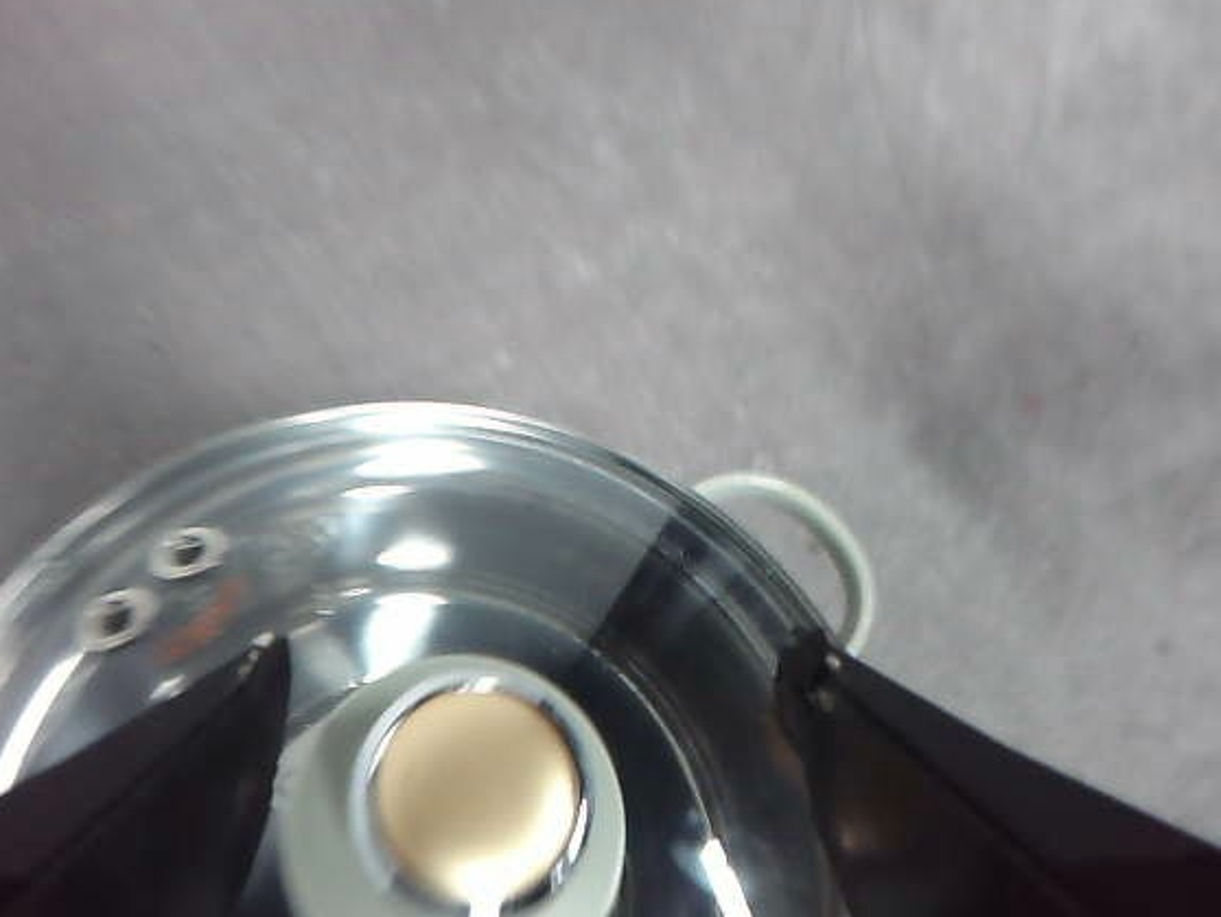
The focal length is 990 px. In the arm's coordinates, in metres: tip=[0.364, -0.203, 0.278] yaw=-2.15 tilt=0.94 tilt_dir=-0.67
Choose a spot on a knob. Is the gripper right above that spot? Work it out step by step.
Knob: pixel (473, 804)
Spot straight below the gripper: (494, 795)
Error right in the image ≈ -0.004 m
Error up in the image ≈ -0.001 m
Image right, in the arm's axes = (cos(yaw), sin(yaw)) = (cos(-2.15), sin(-2.15)) = (-0.547, -0.837)
Image up, in the arm's axes = (-sin(yaw), cos(yaw)) = (0.837, -0.547)
Move = error right × image right + error up × image up = -0.004 × (-0.547, -0.837) + (-0.001) × (0.837, -0.547) = (0.001, 0.004) m
Goal = tip + move = (0.364, -0.203) + (0.001, 0.004) = (0.365, -0.199) m
Distance to move = √(0.001² + 0.004²) = 0.004 m
Lined up (within 0.02 m)? 0.004 < 0.02, so yes
